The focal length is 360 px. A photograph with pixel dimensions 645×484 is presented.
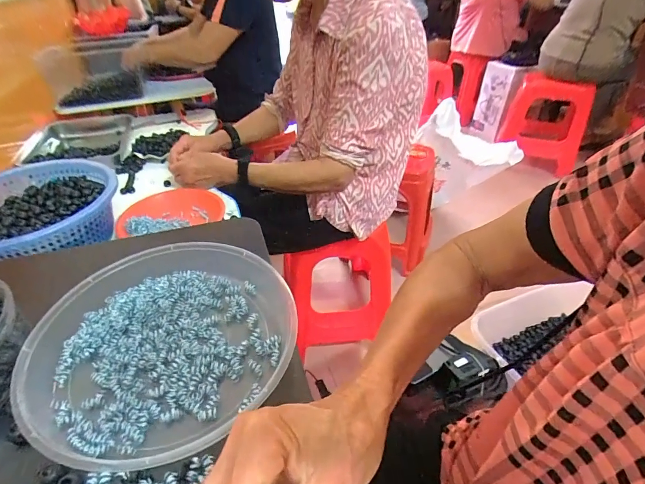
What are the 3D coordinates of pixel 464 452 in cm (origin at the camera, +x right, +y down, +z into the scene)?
(13.7, 20.5, 36.9)

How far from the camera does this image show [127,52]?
1224 millimetres

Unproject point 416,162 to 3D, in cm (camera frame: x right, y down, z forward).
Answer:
(33.7, -29.0, 136.6)

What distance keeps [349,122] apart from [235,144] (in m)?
0.35

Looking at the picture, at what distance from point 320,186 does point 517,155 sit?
3.491 ft

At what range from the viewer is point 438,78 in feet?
7.52

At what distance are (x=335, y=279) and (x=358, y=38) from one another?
106.4 centimetres

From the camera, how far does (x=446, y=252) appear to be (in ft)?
1.23

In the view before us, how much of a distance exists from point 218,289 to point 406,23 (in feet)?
1.86

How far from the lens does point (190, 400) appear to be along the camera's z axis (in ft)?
0.94

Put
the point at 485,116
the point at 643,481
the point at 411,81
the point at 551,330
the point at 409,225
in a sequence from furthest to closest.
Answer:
the point at 485,116 → the point at 409,225 → the point at 551,330 → the point at 411,81 → the point at 643,481

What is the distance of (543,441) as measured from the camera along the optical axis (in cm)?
25.4

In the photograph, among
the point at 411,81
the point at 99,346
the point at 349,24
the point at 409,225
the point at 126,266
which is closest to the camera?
the point at 99,346

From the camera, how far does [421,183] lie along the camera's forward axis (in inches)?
52.49

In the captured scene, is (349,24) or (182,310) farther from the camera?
(349,24)

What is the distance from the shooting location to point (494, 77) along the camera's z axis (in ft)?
7.76

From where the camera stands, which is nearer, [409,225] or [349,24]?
[349,24]

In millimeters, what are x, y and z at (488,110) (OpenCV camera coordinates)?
(1097, -875, 2551)

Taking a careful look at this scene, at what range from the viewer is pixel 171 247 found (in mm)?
404

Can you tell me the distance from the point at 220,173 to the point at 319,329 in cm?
59.4

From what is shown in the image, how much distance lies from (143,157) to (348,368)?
2.908ft

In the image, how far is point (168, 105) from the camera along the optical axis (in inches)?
43.03

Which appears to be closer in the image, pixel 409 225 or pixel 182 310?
pixel 182 310
